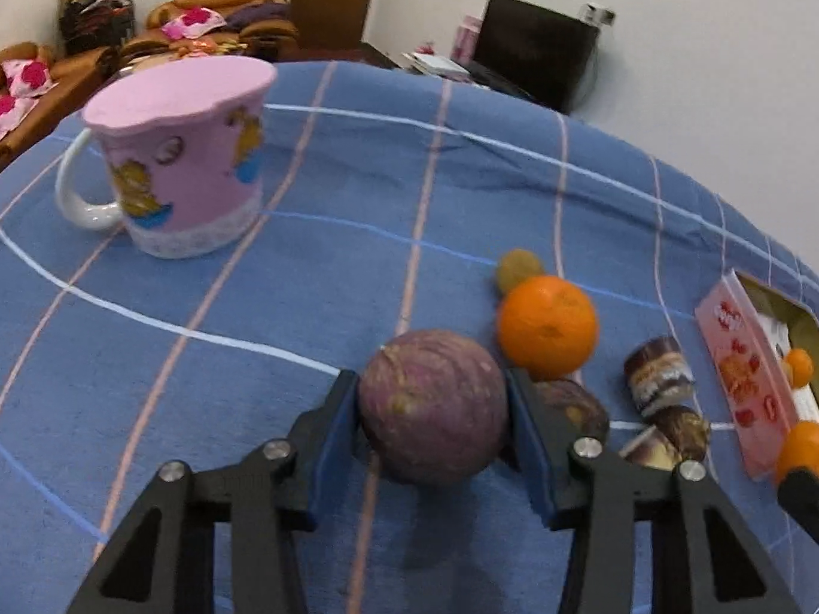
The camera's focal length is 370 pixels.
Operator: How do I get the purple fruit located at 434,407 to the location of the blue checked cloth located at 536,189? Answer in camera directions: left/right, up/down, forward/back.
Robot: 7.1 cm to the right, then 9.7 cm up, then 14.7 cm forward
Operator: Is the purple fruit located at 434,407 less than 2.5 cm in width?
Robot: No
